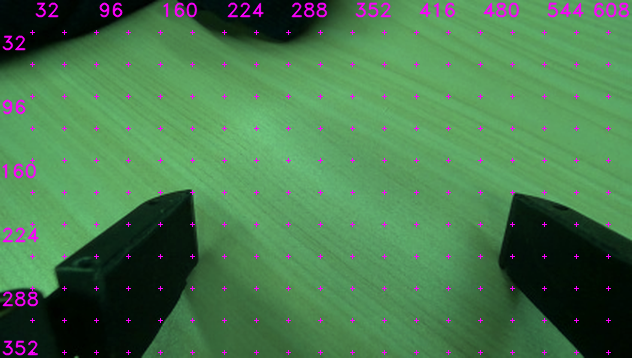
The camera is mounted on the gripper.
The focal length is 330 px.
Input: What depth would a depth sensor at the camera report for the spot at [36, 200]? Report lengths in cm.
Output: 11.0
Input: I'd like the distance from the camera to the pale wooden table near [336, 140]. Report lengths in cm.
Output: 12.0
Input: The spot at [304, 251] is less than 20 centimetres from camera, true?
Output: yes
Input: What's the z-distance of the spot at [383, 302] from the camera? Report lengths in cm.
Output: 9.5
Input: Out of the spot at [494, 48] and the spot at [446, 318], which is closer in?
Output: spot at [446, 318]
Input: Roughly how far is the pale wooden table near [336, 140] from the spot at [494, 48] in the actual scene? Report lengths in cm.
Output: 8.5
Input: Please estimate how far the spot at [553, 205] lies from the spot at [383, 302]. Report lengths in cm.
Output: 5.1
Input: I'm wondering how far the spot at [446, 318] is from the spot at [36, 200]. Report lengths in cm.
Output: 13.9
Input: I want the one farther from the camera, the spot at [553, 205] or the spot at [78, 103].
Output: spot at [78, 103]
